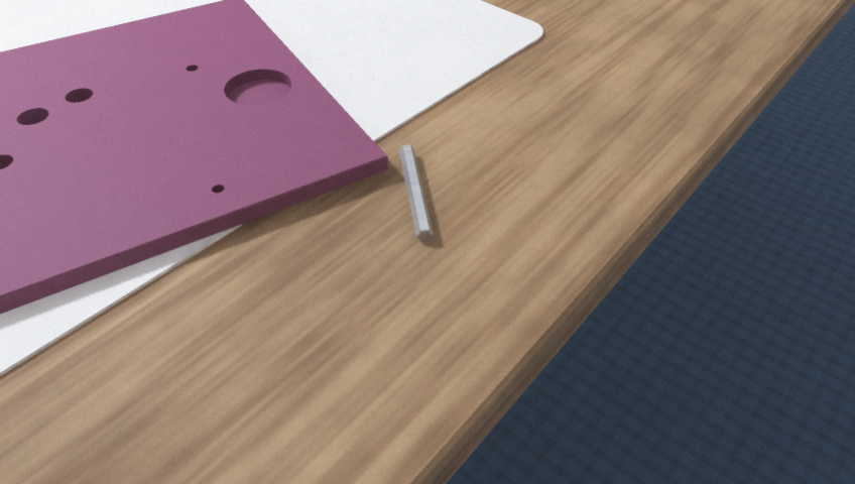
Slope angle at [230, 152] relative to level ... 0 degrees
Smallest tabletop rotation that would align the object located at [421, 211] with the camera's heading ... 10 degrees
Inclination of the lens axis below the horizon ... 46 degrees
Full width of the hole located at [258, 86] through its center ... 4 centimeters
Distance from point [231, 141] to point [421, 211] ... 10 centimeters
